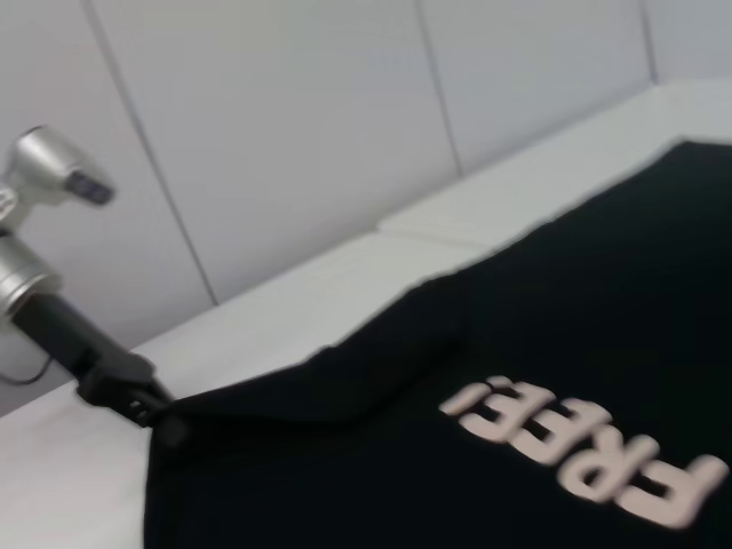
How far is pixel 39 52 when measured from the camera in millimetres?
716

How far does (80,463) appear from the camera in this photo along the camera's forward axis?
0.549 m

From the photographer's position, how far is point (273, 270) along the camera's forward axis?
87.8cm

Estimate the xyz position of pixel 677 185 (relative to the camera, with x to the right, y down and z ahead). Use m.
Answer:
(0.291, -0.086, 0.668)

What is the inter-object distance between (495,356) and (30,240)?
0.530 metres

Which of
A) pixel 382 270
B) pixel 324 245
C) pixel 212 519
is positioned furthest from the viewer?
pixel 324 245

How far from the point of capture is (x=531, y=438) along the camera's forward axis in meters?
0.392

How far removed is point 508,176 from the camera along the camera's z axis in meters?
0.902

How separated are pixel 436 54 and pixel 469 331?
1.698ft

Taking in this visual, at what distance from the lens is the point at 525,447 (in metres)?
0.387

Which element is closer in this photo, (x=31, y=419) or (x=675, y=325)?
(x=675, y=325)

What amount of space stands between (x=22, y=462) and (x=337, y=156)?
1.641 feet

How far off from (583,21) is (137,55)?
25.16 inches

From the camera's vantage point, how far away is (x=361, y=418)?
0.469 m

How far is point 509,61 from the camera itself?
38.56 inches

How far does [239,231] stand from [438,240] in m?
0.253

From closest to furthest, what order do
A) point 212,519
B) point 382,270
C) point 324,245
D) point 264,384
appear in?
point 212,519 → point 264,384 → point 382,270 → point 324,245

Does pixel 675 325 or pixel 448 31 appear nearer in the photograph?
pixel 675 325

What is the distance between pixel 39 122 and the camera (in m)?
0.728

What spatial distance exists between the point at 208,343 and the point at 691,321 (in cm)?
44.5

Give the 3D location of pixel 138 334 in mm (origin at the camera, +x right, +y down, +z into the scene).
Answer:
(-274, 68, 816)

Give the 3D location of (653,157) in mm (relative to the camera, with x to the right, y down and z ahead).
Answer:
(314, -133, 781)
